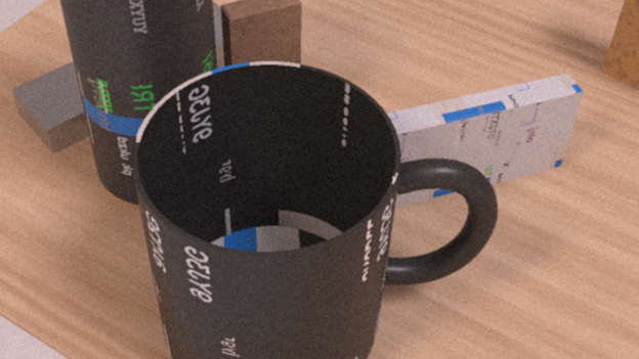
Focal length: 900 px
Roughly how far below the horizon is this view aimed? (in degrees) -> 48 deg
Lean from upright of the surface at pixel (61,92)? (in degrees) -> 90 deg
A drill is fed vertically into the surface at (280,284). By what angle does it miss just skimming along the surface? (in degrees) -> 0 deg
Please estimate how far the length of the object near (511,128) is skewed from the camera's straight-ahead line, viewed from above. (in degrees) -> 70 deg
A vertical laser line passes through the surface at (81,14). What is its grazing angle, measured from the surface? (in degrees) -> 0 deg
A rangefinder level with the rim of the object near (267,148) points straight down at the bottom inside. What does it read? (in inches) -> 3.3 inches
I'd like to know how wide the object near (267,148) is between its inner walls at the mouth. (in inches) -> 3.1 inches
